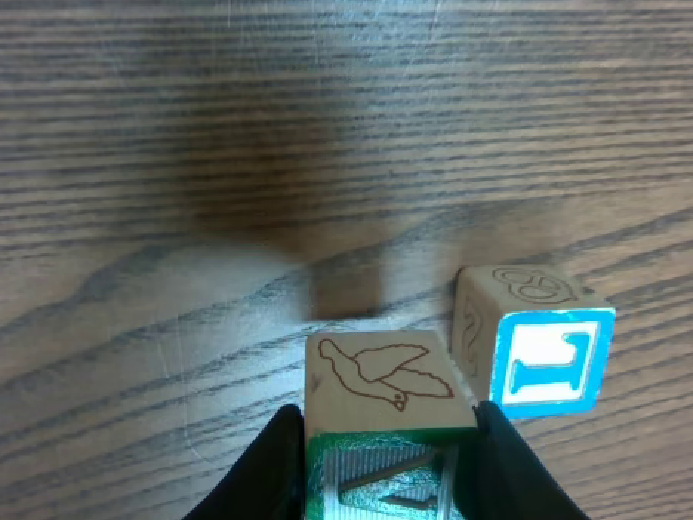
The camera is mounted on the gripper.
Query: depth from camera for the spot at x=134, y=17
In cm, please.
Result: The depth is 10.5 cm.
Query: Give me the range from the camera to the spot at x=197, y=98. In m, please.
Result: Looks like 0.112 m.
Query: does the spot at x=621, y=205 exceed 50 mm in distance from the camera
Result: Yes.
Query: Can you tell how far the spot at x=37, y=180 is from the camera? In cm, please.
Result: Roughly 11.5 cm from the viewpoint.
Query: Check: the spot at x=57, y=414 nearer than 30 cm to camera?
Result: Yes.
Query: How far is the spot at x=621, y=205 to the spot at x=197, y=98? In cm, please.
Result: Straight line: 11.7 cm.
